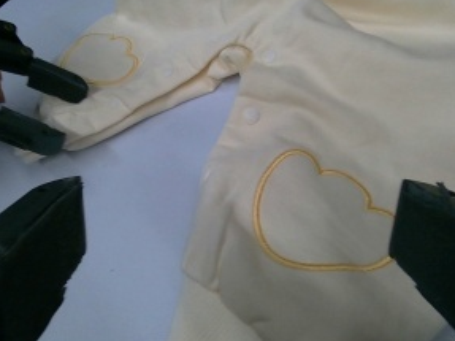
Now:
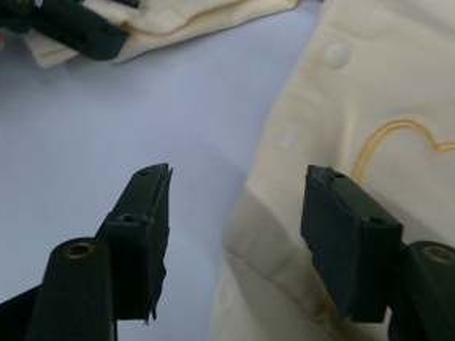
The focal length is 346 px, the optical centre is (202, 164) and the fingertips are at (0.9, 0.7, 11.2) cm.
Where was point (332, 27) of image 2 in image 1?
[245, 96]
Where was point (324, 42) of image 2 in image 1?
[241, 107]
